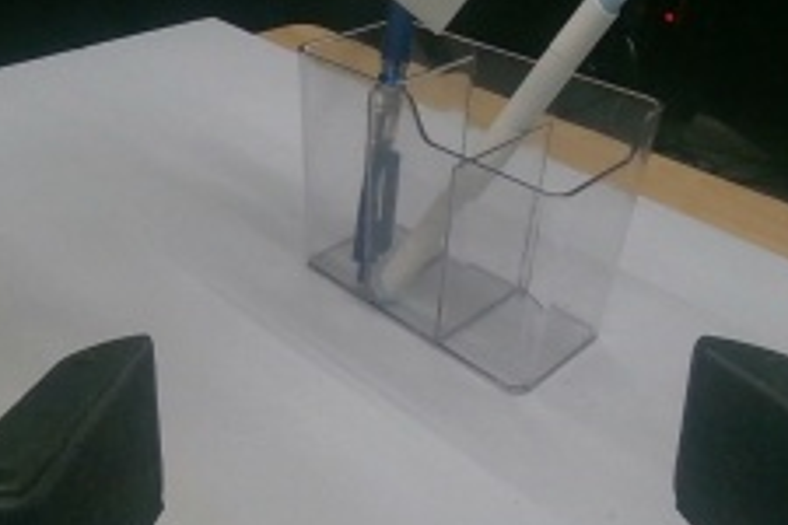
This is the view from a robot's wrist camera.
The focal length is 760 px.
**Question:** In camera-relative terms, what left/right, up/down and forward/back movement carries the holder near (464, 236) to the position of the smooth white tube near (597, 12)? (Unit: millimeters) Positive means right and up and forward.
**Answer:** 43, 75, -14

**Question:** Is the holder near (464, 236) narrow enough to grasp if the fingers open to 50 millimeters? Write 1 for yes and 0 for no.
**Answer:** 0

